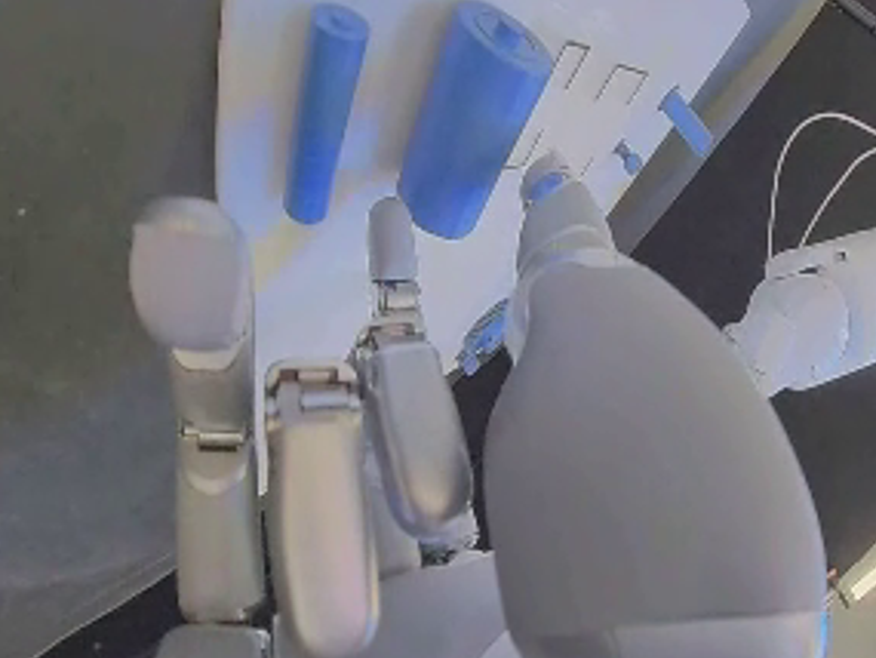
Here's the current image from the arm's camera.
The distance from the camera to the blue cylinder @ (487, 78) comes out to 0.11 m.
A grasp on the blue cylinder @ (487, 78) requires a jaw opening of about 0.03 m.
